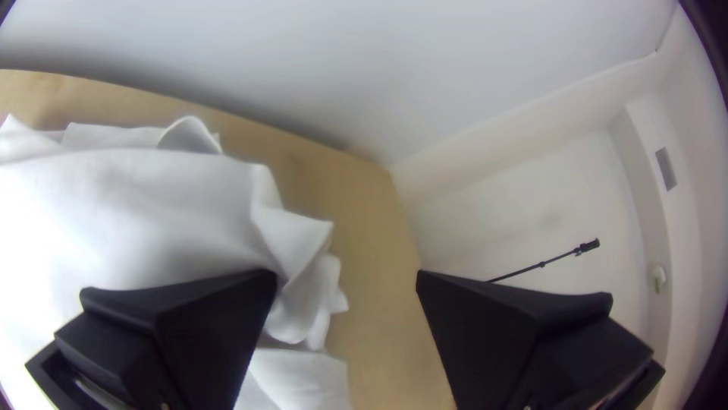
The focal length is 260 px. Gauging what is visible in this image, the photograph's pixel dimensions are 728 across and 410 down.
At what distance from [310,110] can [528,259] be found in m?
1.573

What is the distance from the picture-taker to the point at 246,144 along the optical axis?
0.269 metres

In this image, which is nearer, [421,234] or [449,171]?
[449,171]

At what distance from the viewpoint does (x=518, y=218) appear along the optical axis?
4.563ft

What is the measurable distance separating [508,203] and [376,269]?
1431mm

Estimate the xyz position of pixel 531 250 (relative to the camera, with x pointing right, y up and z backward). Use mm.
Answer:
(1166, -256, -1323)

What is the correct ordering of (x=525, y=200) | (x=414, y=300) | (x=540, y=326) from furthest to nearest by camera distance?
1. (x=525, y=200)
2. (x=414, y=300)
3. (x=540, y=326)

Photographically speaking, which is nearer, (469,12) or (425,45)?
(469,12)

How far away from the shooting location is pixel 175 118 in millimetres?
201

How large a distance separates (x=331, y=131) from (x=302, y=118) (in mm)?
97

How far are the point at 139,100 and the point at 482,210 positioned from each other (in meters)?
1.732

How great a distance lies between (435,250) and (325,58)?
1590 millimetres

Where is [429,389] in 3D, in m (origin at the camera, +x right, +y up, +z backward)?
(0.161, -0.343, -0.397)

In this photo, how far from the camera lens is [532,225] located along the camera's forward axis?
4.365 ft

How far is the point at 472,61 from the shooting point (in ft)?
1.372

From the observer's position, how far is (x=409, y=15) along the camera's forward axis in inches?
11.53

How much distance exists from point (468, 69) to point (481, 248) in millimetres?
1369

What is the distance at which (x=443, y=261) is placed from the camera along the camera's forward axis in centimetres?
167.8

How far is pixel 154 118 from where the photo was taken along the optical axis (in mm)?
180

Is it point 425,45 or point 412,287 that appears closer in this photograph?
point 425,45

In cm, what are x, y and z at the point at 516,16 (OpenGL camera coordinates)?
(30.2, 34.1, -28.8)

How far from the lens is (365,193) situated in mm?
459

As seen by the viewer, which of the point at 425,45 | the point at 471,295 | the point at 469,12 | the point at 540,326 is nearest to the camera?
the point at 540,326
